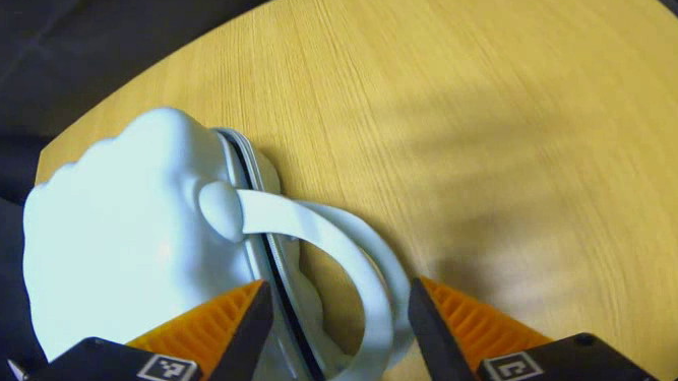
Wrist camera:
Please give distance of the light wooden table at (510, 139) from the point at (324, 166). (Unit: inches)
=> 6.7 inches
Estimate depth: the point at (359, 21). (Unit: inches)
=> 13.2 inches
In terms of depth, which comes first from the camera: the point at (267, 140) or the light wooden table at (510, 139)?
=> the light wooden table at (510, 139)
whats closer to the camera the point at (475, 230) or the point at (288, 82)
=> the point at (475, 230)
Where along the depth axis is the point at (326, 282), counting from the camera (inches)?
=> 10.0 inches
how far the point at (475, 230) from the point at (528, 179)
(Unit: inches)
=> 2.6 inches
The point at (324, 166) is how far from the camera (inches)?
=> 11.8 inches
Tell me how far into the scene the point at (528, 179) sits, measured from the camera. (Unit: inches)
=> 9.4 inches
